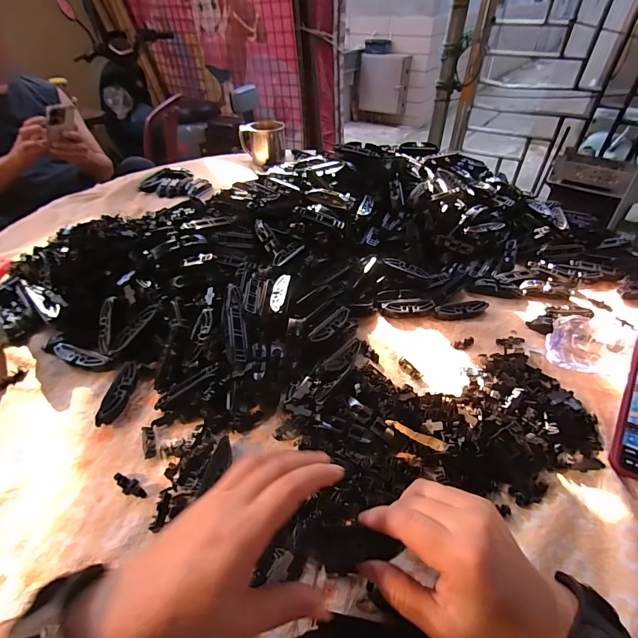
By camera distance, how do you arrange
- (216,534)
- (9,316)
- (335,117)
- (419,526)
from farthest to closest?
(335,117), (9,316), (419,526), (216,534)

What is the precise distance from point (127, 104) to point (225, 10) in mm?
834

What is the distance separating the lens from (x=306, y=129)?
2463 millimetres

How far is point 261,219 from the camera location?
0.550m

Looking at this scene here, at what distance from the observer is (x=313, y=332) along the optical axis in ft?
1.388

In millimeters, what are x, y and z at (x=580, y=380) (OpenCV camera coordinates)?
(302, 72, 412)

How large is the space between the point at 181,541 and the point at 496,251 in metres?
0.583

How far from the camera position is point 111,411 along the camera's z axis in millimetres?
367

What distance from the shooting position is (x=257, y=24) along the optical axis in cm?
211.4

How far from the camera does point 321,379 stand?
387 millimetres

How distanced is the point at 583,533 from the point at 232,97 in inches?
82.78

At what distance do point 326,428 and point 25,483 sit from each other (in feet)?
0.919

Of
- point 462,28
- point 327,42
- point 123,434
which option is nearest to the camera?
point 123,434

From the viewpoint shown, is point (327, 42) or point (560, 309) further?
point (327, 42)

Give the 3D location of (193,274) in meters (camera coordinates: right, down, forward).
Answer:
(-0.167, -0.059, 0.472)

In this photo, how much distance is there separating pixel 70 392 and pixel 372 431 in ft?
1.087

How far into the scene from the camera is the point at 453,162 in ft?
2.220

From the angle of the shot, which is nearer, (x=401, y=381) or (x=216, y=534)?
(x=216, y=534)

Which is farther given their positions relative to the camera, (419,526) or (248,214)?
(248,214)

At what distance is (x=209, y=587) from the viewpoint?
17.6 cm

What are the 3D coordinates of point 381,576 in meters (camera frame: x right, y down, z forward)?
(0.039, 0.161, 0.223)

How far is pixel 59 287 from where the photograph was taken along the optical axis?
0.438 m

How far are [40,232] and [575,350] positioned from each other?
2.865 feet
